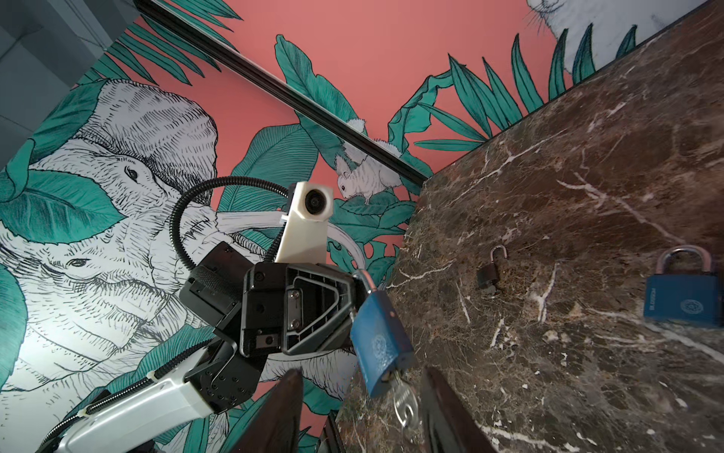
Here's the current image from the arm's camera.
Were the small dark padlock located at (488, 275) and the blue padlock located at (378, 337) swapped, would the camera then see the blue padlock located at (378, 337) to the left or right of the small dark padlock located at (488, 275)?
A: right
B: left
A
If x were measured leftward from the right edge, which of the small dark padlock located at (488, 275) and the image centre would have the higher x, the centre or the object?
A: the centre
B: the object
A
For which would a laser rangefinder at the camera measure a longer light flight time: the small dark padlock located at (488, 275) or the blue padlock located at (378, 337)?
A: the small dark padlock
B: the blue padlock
A
